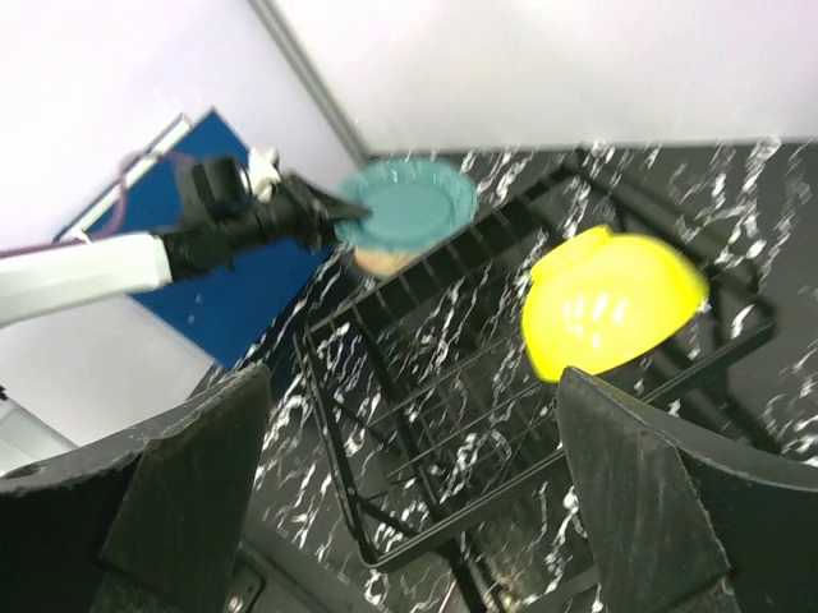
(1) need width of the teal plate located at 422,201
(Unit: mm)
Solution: 160 mm.
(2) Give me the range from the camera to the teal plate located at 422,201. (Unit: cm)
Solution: 72.3 cm.
